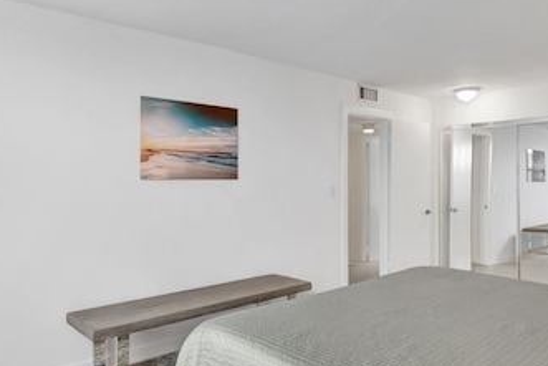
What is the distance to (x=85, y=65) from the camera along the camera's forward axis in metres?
2.85

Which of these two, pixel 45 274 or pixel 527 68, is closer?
pixel 45 274

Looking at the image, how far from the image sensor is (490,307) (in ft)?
6.86

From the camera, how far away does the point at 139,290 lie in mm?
3090

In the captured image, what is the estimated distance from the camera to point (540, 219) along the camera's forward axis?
5358 millimetres

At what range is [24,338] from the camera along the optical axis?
8.43 ft

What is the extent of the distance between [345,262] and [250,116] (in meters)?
1.95

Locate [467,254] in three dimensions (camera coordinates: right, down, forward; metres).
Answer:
(2.49, 0.93, 5.83)

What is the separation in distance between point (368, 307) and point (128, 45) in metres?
2.40

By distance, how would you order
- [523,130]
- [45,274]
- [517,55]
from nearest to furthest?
[45,274] < [517,55] < [523,130]

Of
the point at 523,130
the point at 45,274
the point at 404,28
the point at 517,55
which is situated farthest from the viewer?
the point at 523,130

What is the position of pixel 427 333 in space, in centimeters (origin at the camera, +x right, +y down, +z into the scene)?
(58, 58, 169)

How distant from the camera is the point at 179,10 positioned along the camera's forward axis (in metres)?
2.79

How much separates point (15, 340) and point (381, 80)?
4151 mm

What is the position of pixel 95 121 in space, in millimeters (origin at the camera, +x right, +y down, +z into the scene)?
(-1253, -424, 2888)

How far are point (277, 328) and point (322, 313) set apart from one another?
0.98 feet

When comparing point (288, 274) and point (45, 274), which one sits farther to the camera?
point (288, 274)

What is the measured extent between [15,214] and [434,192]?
5.03 m

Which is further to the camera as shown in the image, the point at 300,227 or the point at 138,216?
the point at 300,227

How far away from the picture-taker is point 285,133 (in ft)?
13.7

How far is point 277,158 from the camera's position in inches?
162

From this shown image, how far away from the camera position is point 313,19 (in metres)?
3.01

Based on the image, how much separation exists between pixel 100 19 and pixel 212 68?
99 centimetres
